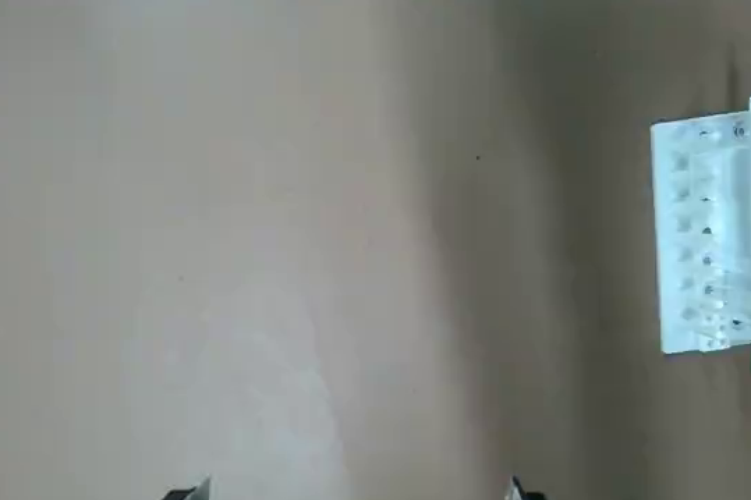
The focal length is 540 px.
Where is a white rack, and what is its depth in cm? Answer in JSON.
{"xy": [719, 170], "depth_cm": 49.3}
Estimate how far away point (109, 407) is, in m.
0.536
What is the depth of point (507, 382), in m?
0.541
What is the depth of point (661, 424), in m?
0.552
